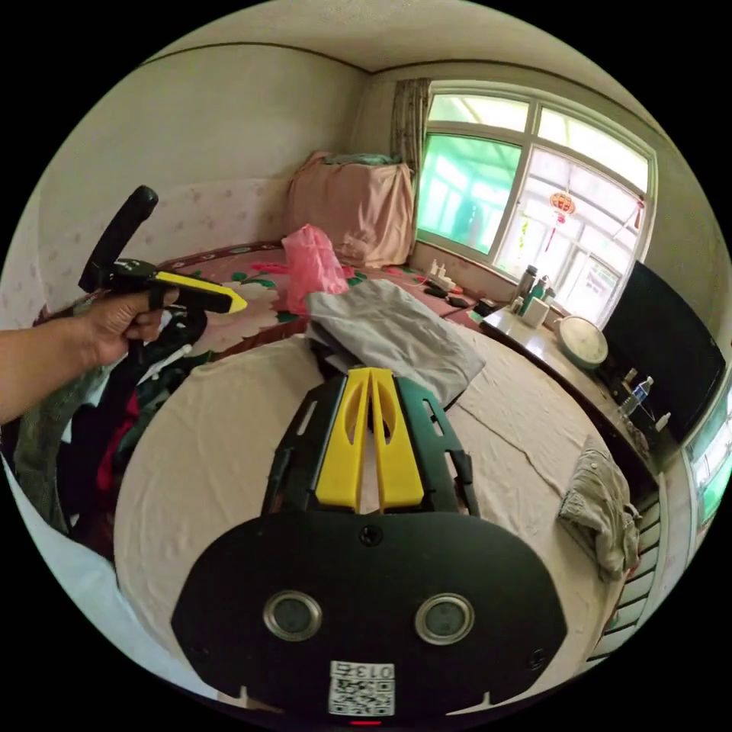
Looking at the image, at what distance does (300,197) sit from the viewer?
142.6cm

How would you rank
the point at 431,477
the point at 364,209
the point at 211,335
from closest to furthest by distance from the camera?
the point at 431,477 → the point at 211,335 → the point at 364,209

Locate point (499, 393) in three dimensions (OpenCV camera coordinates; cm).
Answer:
(37.4, 6.2, 53.4)

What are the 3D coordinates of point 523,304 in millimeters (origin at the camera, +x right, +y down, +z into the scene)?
(917, -390, 1013)

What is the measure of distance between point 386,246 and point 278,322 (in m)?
1.129

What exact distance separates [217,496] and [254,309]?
2.434 ft

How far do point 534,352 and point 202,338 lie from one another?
50.29 inches

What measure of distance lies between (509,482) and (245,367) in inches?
24.09

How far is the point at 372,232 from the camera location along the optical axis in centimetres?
135.4

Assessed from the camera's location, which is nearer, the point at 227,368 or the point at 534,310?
the point at 227,368

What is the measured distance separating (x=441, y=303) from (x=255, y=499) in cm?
120.2

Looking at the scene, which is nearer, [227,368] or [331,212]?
[227,368]

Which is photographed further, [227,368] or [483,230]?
[483,230]

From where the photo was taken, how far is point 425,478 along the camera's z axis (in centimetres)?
6.4

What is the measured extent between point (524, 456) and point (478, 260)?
1505 millimetres

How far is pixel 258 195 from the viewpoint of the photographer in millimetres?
1375

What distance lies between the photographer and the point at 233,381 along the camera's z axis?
393 millimetres

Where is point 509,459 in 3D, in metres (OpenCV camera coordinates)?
(0.313, 0.193, 0.381)

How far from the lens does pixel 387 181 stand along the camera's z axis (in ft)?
3.823

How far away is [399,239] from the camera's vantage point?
145.7 cm

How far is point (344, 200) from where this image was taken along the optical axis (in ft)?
4.199

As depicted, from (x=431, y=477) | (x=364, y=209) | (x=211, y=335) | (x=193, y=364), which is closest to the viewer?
(x=431, y=477)

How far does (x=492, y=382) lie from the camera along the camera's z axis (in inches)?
22.21
